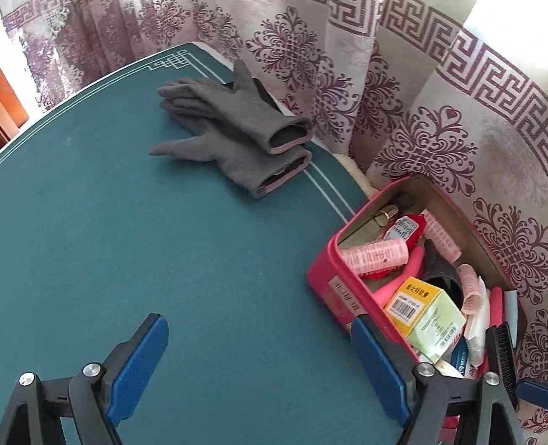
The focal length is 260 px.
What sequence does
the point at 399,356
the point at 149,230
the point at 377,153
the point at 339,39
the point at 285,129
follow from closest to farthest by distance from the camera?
the point at 399,356
the point at 339,39
the point at 149,230
the point at 285,129
the point at 377,153

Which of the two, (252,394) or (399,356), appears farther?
(252,394)

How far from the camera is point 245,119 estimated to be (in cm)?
25.6

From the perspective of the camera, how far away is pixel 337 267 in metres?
0.18

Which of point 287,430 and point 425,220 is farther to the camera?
point 425,220

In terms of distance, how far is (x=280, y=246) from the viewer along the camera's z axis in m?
0.26

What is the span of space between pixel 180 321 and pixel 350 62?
28.2 cm

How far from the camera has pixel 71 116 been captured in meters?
0.33

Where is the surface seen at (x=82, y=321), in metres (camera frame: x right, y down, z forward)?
(-0.199, 0.099, 0.198)

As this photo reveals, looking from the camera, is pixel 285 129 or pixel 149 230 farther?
pixel 285 129

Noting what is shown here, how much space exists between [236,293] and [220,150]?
0.501ft

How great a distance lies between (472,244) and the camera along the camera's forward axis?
0.24m

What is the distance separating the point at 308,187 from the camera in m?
0.29

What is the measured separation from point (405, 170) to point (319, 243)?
0.13 m

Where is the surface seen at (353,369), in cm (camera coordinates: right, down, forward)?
(7.6, 13.4, 20.3)

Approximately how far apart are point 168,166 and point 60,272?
186mm

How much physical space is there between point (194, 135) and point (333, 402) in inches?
13.38

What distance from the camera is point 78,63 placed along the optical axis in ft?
1.11

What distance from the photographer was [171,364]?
19.3 centimetres

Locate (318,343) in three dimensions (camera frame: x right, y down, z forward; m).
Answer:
(0.042, 0.109, 0.214)

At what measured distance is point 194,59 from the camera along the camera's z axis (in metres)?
0.41

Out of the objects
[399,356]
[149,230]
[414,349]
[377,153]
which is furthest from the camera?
[377,153]

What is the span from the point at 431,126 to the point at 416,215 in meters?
0.11
